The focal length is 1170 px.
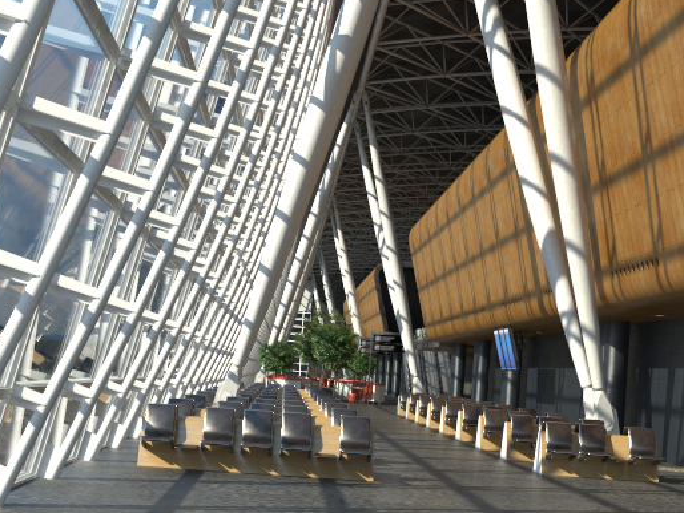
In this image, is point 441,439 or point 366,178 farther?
point 366,178

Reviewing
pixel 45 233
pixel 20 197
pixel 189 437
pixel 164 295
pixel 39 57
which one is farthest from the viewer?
pixel 164 295

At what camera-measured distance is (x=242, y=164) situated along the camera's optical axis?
22.0 meters

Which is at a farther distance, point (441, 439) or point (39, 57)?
point (441, 439)

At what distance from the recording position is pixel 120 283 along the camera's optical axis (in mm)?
15744

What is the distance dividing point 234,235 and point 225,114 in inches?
320

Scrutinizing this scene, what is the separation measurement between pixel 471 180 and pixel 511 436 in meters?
14.7

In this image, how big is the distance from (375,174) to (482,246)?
20.1m

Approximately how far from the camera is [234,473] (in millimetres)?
15660

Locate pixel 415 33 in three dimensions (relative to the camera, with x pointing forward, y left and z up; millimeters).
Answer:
(55179, -3289, 10076)

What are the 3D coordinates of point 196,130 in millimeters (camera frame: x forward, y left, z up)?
(13779, 1704, 1460)

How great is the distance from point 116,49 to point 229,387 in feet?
44.9

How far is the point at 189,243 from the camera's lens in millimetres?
16423

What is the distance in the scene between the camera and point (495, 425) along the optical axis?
998 inches

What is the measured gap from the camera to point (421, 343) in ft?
197

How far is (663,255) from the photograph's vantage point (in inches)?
792

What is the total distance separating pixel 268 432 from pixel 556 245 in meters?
11.6

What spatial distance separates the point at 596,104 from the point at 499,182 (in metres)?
9.64

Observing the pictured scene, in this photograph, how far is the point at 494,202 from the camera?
3311cm

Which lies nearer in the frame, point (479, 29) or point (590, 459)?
point (590, 459)

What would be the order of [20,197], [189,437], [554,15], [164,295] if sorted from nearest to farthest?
1. [20,197]
2. [189,437]
3. [164,295]
4. [554,15]

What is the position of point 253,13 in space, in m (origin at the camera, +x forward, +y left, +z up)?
(16.77, 1.26, 3.38)

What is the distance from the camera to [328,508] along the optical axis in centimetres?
1245
